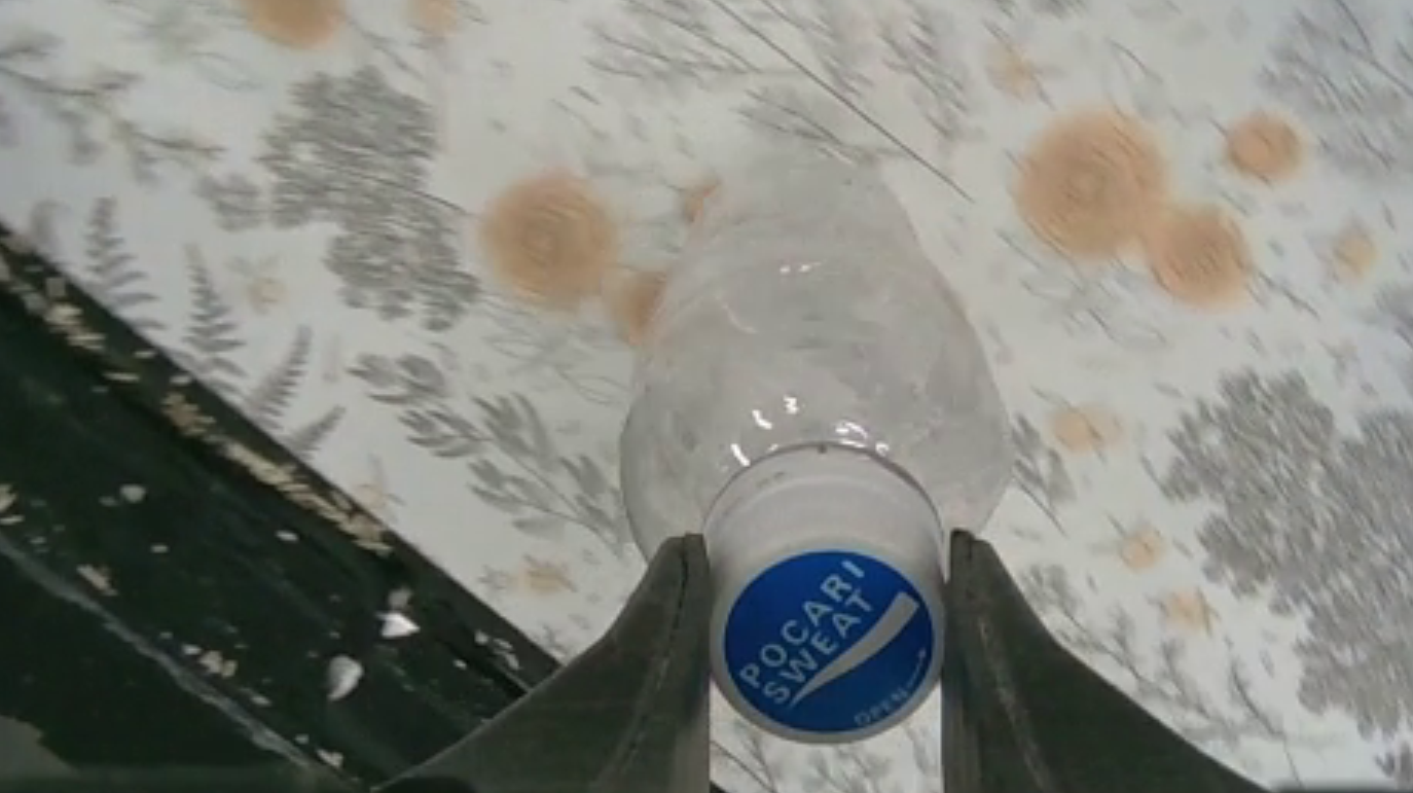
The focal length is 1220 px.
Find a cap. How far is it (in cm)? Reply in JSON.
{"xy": [822, 535], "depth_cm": 13.7}
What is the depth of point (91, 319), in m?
0.402
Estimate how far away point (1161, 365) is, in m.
0.394
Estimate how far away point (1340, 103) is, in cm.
37.7
